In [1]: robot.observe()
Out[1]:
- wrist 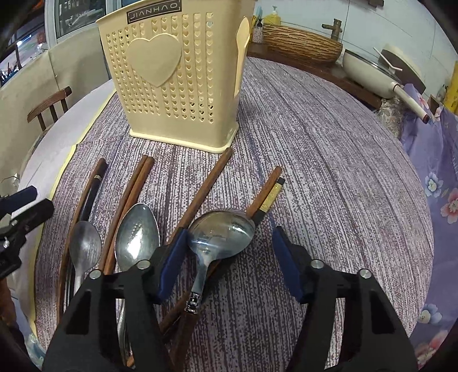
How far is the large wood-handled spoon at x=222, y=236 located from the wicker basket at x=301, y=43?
0.730 metres
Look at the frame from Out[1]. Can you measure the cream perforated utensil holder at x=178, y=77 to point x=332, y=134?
0.215 metres
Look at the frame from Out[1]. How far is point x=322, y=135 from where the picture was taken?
0.213 metres
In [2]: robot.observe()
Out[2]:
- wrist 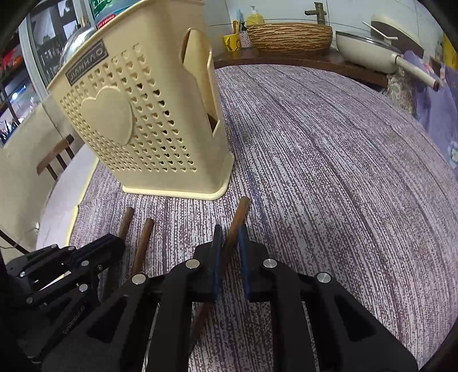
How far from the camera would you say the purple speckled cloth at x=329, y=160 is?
0.158 metres
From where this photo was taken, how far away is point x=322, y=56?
0.483 metres
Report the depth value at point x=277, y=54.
0.525 metres
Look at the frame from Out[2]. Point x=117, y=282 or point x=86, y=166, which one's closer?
point x=117, y=282
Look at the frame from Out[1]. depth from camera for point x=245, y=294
0.101 metres
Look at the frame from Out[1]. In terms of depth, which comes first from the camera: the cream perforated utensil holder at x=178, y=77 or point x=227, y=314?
point x=227, y=314
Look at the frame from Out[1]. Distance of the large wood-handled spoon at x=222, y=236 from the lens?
0.110 metres
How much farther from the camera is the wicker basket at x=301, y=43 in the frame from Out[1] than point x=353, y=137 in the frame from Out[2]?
0.293 metres
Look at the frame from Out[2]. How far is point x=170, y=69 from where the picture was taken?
0.069 metres
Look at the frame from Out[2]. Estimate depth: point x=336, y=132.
0.183 metres
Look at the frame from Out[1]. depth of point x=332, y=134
0.218 metres
